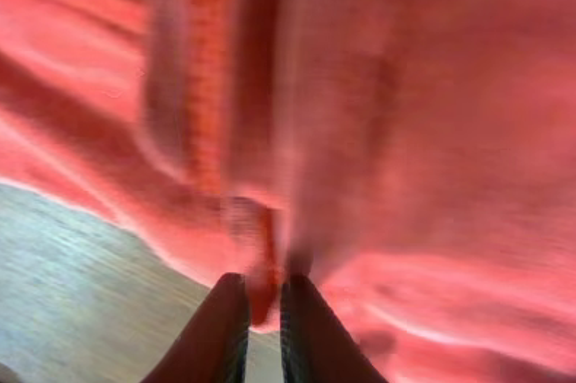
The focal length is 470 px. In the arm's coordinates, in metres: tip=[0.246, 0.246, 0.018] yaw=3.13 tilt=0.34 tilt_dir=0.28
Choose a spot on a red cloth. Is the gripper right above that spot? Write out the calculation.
Red cloth: pixel (481, 47)
Spot straight below the gripper: (278, 259)
Offset right in the image ≈ 0.030 m
Offset up in the image ≈ 0.053 m
Image right, in the arm's axes = (cos(yaw), sin(yaw)) = (cos(3.13), sin(3.13)) = (-1.000, 0.012)
Image up, in the arm's axes = (-sin(yaw), cos(yaw)) = (-0.012, -1.000)
Move = offset right × image right + offset up × image up = 0.030 × (-1.000, 0.012) + 0.053 × (-0.012, -1.000) = (-0.031, -0.053) m
Goal = tip + move = (0.246, 0.246) + (-0.031, -0.053) = (0.215, 0.193) m
Distance to move = √((-0.031)² + (-0.053)²) = 0.061 m
Lined up (within 0.02 m)? 0.061 ≥ 0.02, so no
